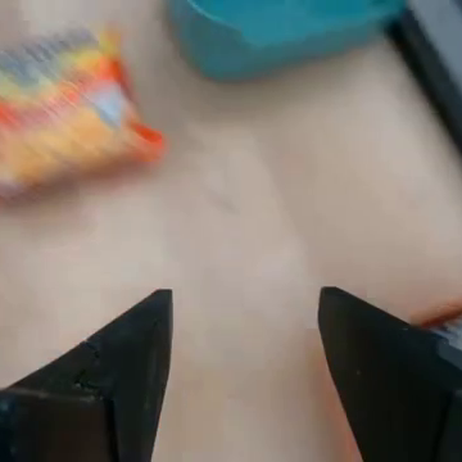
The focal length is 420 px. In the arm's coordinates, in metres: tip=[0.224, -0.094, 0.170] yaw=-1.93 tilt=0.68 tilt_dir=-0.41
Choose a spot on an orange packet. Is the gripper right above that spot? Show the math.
Orange packet: at (42, 109)
Spot straight below the gripper: (209, 346)
Error right in the image ~ -0.119 m
Error up in the image ~ 0.158 m
Image right, in the arm's axes = (cos(yaw), sin(yaw)) = (cos(-1.93), sin(-1.93)) = (-0.352, -0.936)
Image up, in the arm's axes = (-sin(yaw), cos(yaw)) = (0.936, -0.352)
Move = error right * image right + error up * image up = -0.119 * (-0.352, -0.936) + 0.158 * (0.936, -0.352) = (0.190, 0.056) m
Target = tip + move = (0.224, -0.094) + (0.190, 0.056) = (0.414, -0.038) m
Length of the move = sqrt(0.190**2 + 0.056**2) = 0.198 m
Lined up (within 0.02 m)? 0.198 >= 0.02, so no
